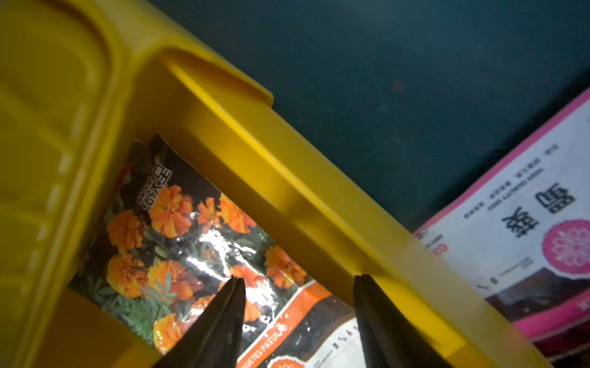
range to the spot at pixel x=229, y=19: 105 millimeters.
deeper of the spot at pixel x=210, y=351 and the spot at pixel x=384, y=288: The spot at pixel x=384, y=288.
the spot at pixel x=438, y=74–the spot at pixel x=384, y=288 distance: 99 millimeters.
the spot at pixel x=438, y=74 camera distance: 91 millimeters.
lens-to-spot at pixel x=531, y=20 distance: 82 millimeters.
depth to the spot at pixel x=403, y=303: 105 millimeters.
